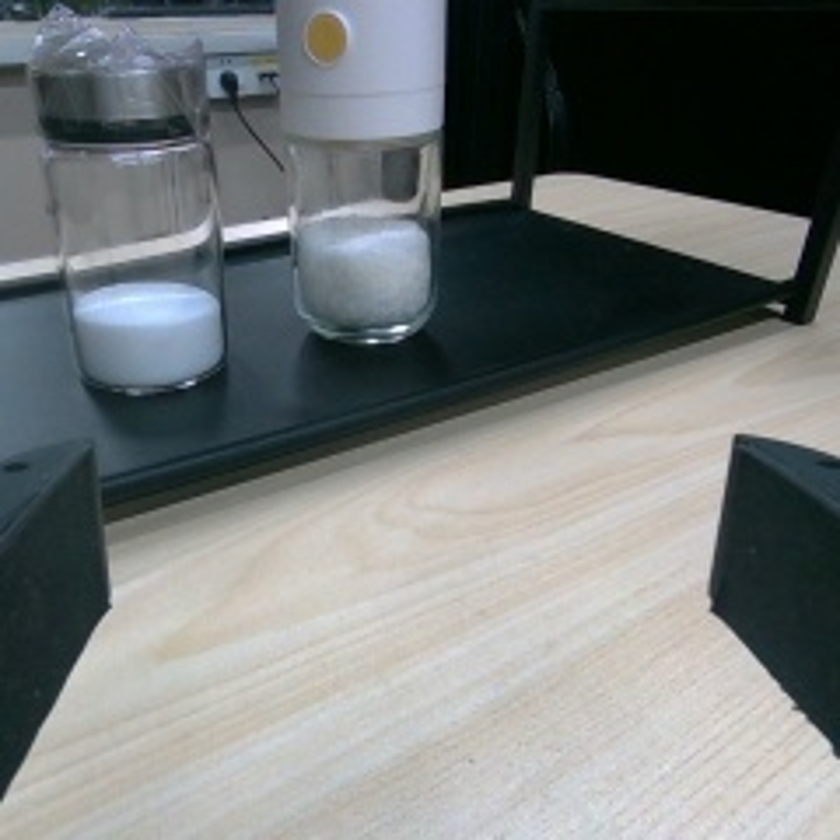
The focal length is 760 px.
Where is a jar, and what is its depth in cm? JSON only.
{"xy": [124, 159], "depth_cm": 23.3}
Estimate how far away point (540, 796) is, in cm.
14.4
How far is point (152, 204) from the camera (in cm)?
24.2
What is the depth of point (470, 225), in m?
0.466
